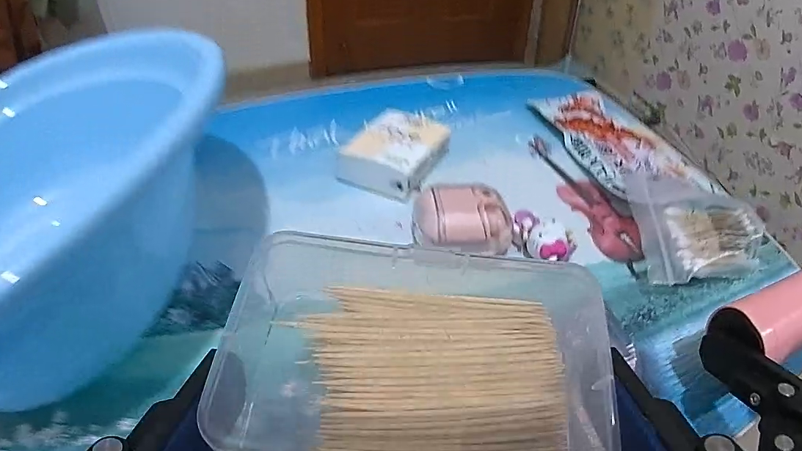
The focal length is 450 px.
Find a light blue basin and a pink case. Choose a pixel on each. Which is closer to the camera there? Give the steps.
Light blue basin: pixel (89, 169), depth ≈ 24.3 cm
Pink case: pixel (464, 218), depth ≈ 21.1 cm
Compare the depths: 21.1 < 24.3
Closer: pink case
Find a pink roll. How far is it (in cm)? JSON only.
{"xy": [778, 317], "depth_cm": 13.5}
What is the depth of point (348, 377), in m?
0.091
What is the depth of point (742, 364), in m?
0.132
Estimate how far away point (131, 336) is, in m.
0.157
